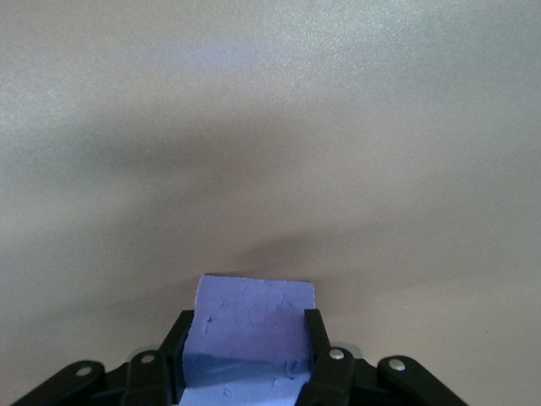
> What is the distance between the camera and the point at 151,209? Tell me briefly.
The scene depth at the point at 151,209 is 0.164 meters.
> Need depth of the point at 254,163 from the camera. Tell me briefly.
The point at 254,163 is at a depth of 0.158 meters.
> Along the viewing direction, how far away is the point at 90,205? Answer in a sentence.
In camera coordinates, the point at 90,205 has a depth of 0.162 meters.
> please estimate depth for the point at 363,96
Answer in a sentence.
Looking through the camera, the point at 363,96 is about 0.150 meters away.
